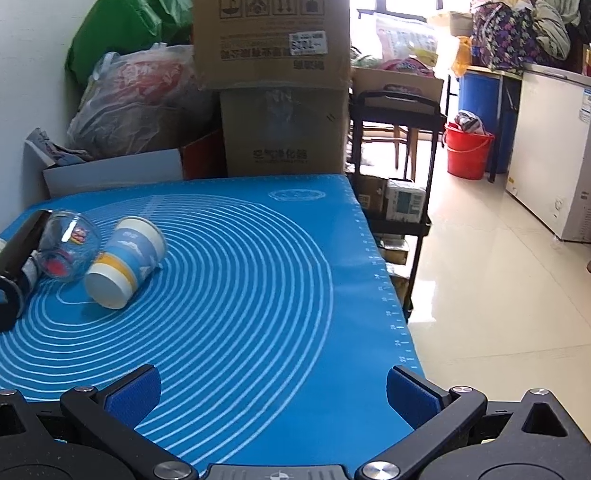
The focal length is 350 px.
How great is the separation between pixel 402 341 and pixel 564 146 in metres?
1.734

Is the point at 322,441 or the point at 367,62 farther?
the point at 367,62

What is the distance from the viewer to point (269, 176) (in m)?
0.668

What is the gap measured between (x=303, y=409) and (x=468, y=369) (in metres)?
0.780

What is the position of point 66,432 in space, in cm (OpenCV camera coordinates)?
(-6.1, 4.9, 6.9)

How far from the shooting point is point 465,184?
2.019 meters

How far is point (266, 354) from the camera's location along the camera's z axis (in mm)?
277

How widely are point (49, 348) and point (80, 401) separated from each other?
28.3 cm

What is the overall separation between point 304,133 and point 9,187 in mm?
634

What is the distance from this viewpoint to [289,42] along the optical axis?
515 millimetres

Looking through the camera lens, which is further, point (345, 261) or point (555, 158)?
point (555, 158)

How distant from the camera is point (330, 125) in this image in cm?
66.4

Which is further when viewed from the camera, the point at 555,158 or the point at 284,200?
the point at 555,158

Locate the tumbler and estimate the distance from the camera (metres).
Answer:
(13, 269), 0.308 metres

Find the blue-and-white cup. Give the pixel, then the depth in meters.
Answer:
[125, 262], 0.321 meters

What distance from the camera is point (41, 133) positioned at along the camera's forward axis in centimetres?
55.0

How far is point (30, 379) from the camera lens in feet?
0.785

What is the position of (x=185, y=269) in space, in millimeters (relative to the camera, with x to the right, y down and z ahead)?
(-125, 32, 391)

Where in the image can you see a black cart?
(401, 226)

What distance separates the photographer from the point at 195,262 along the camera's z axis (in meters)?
0.403

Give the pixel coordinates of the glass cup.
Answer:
(66, 246)
